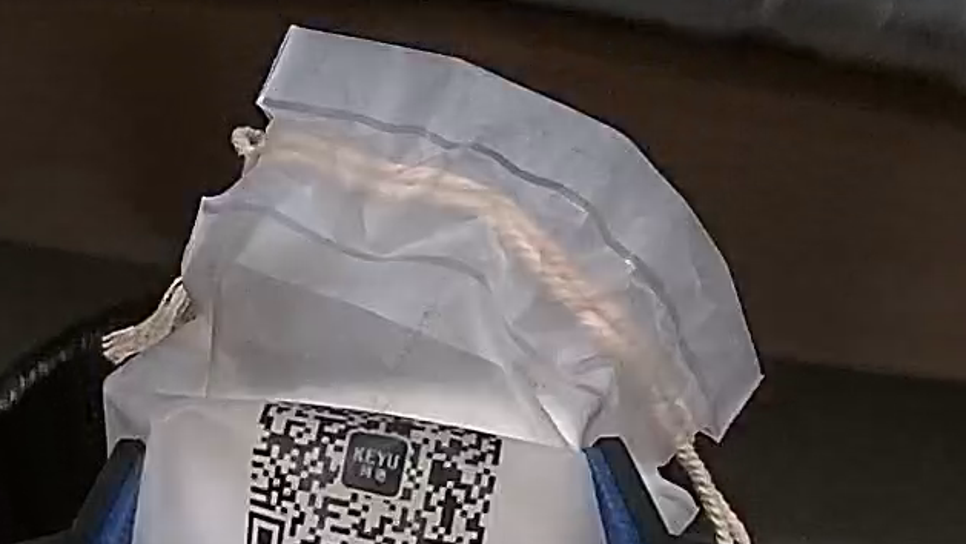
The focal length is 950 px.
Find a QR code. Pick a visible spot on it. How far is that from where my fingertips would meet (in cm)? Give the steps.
Where the fingertips would meet: at (387, 494), depth ≈ 12.9 cm
QR code: at (384, 503), depth ≈ 9.8 cm
Forward = object depth - fingertip depth = 9.8 - 12.9 = -3.1 cm
Right of the fingertips ≈ -0.1 cm
Down from the fingertips ≈ -0.8 cm
Distance = √(forward² + right² + down²) = √((-3.1)² + (-0.1)² + (-0.8)²) = 3.2 cm
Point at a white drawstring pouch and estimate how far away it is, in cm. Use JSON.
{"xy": [444, 288], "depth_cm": 12.3}
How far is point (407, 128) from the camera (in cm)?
14.2
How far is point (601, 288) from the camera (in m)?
0.129
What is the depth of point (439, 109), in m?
0.142
